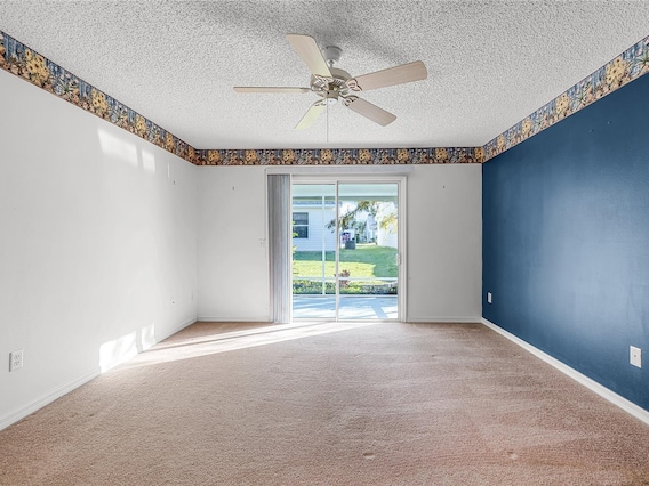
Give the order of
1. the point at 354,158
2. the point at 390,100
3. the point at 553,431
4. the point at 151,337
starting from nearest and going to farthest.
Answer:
the point at 553,431
the point at 390,100
the point at 151,337
the point at 354,158

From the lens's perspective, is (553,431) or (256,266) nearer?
(553,431)

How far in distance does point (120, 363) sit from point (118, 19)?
9.28 ft

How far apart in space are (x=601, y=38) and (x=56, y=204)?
3.84 meters

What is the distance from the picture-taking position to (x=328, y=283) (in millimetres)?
6154

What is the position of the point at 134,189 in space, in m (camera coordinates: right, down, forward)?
(-1.91, -0.53, 3.53)

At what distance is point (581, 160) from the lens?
8.86 feet

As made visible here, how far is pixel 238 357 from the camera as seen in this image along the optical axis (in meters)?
3.41

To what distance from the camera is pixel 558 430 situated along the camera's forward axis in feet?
6.57

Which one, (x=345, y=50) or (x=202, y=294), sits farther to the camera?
(x=202, y=294)

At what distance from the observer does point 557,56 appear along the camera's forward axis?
228cm

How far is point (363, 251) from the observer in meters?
5.08

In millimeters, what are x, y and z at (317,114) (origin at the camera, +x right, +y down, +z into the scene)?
(-53, -1008, 2690)

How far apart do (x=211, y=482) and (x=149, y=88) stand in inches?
114

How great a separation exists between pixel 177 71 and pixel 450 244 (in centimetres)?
377

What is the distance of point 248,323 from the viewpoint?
4.81m

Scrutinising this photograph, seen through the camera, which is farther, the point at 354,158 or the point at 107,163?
the point at 354,158

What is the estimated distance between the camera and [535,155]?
3.37 metres

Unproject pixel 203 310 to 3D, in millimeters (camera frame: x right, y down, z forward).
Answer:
(-1707, 969, 4959)

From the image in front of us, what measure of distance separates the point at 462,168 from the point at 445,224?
2.66 ft

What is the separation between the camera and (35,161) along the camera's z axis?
95.0 inches

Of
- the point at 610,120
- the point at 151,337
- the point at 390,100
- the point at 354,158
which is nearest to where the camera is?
the point at 610,120

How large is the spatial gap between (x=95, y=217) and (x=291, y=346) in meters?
2.22
